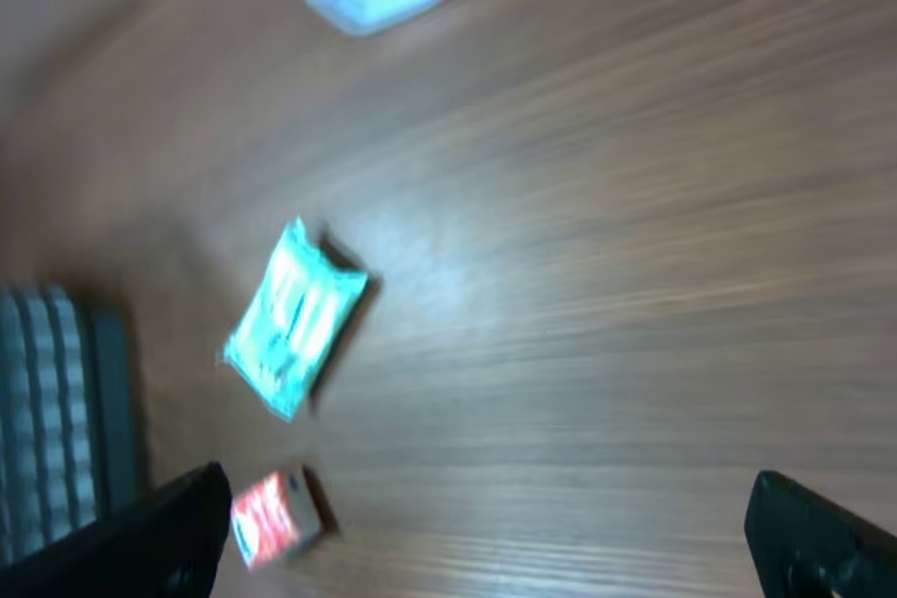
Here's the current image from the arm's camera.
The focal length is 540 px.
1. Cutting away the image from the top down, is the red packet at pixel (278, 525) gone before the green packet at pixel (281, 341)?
no
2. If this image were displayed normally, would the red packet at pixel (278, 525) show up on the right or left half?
left
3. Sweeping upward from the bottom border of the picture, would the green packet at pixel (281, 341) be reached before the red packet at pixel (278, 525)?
no
